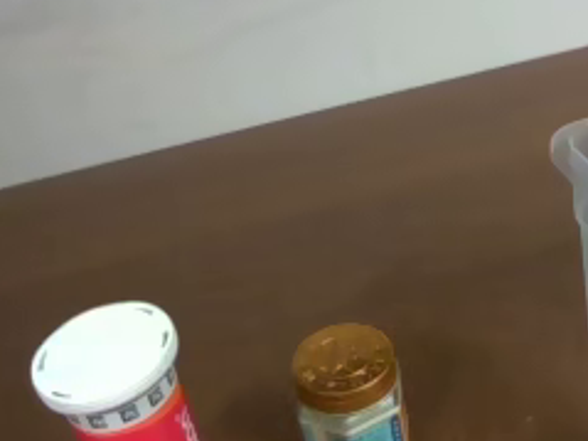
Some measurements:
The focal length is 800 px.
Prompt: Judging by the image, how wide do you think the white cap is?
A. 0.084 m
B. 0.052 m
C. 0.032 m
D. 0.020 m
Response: C

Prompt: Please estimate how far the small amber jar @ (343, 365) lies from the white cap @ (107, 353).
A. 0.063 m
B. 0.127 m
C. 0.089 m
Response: B

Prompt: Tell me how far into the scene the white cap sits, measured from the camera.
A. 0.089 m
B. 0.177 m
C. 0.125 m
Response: B

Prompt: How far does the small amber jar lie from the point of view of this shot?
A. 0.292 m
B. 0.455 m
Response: A

